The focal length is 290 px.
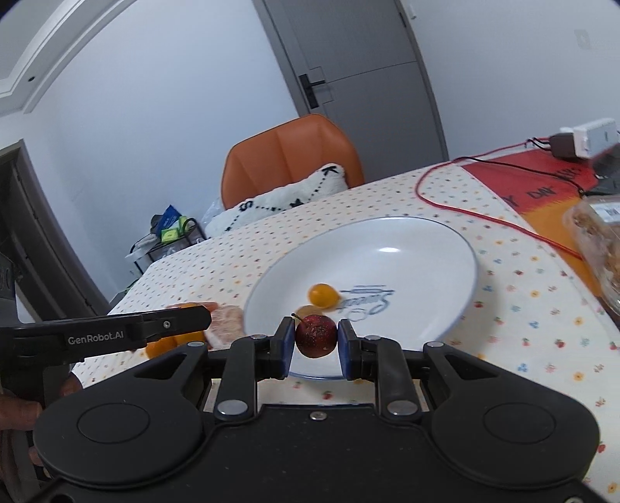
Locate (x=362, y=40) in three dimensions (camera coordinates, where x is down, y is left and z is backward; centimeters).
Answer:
(-133.8, -27.5, -142.0)

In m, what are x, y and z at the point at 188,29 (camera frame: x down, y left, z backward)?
(-1.518, 0.876, -1.350)

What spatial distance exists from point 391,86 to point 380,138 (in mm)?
363

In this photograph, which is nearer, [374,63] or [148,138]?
[374,63]

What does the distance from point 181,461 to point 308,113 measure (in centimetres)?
189.2

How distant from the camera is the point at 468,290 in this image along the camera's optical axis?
182mm

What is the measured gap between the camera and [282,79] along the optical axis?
157.2 cm

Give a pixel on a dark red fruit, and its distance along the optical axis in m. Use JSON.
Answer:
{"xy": [316, 335], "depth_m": 0.124}

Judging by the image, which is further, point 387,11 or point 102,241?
point 102,241

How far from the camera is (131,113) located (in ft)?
5.336

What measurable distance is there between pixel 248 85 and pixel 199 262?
61.08 inches

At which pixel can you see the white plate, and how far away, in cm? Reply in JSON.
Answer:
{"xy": [407, 240], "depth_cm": 29.0}

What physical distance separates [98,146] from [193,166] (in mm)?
949

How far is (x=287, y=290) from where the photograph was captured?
11.69 inches

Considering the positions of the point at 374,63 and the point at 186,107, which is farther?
the point at 186,107

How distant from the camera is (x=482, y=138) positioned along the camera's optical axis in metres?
1.183

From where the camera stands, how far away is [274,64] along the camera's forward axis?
152.2cm

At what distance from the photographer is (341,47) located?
57.07 inches

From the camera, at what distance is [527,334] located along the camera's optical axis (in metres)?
0.165
